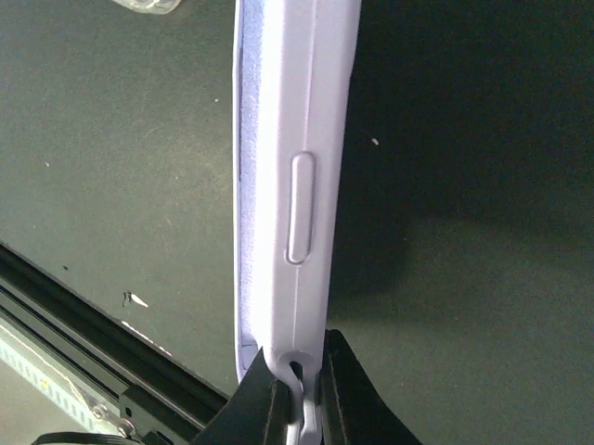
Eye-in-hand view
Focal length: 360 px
The z-distance from the camera to the point at (540, 44) is 0.09 meters.
The z-distance from the camera to the case @ (292, 167) is 0.06 meters.
The z-distance from the camera to the point at (362, 153) is 0.12 meters.
